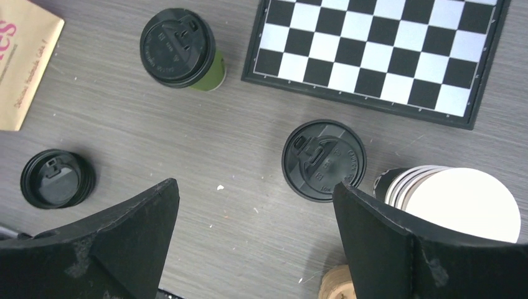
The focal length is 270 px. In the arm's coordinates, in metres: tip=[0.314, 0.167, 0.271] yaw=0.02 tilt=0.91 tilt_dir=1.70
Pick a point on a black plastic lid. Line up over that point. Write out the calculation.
Black plastic lid: pixel (57, 179)
Where the gripper would land: (282, 169)
Error right in the picture: about -0.350 m
Error up in the picture: about -0.015 m
Picture right, in the arm's axes = (cos(yaw), sin(yaw)) = (cos(0.02), sin(0.02)) = (1.000, 0.020)
Picture up, in the arm's axes = (-sin(yaw), cos(yaw)) = (-0.020, 1.000)
Move = error right * picture right + error up * picture up = -0.350 * (1.000, 0.020) + (-0.015) * (-0.020, 1.000) = (-0.350, -0.022) m
Target = tip + move = (0.314, 0.167) + (-0.350, -0.022) = (-0.036, 0.145) m
Length of the move = sqrt((-0.350)^2 + (-0.022)^2) = 0.351 m
Lined up before moving (within 0.02 m)? 0.351 >= 0.02, so no
